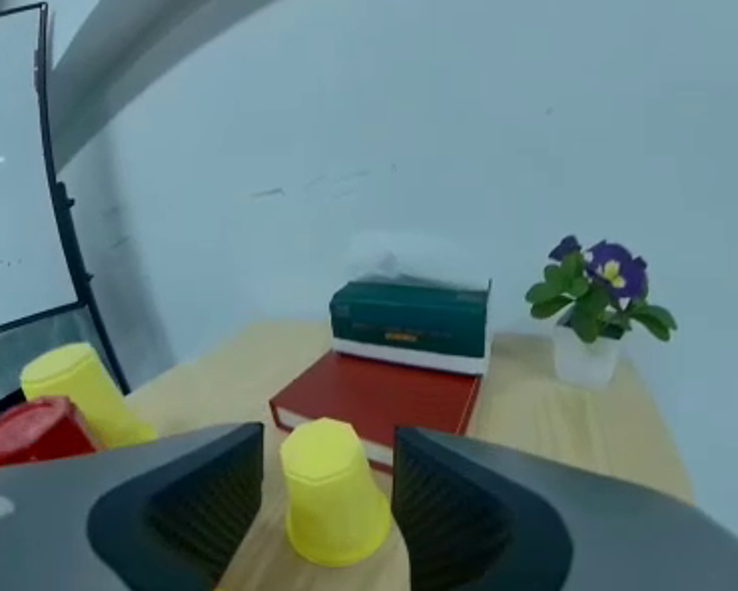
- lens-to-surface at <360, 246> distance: 33.2 centimeters
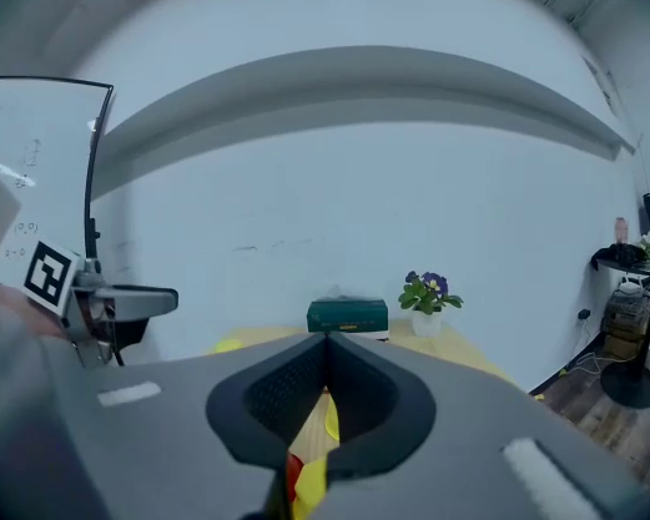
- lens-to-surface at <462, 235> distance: 50.4 centimeters
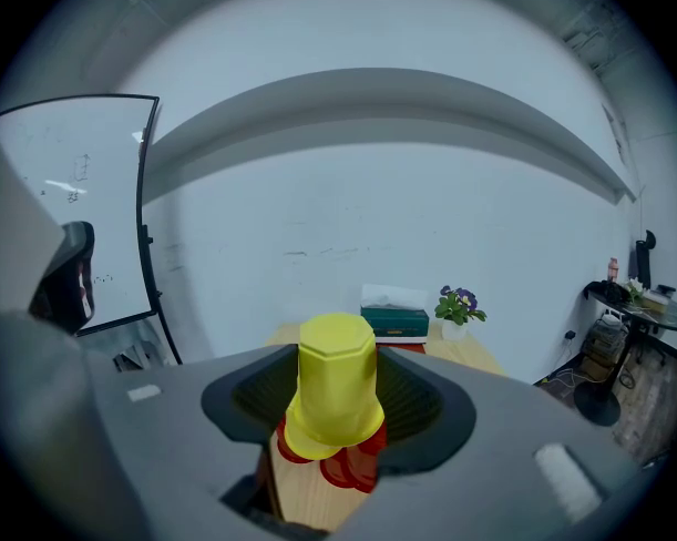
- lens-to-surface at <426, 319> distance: 34.0 centimeters
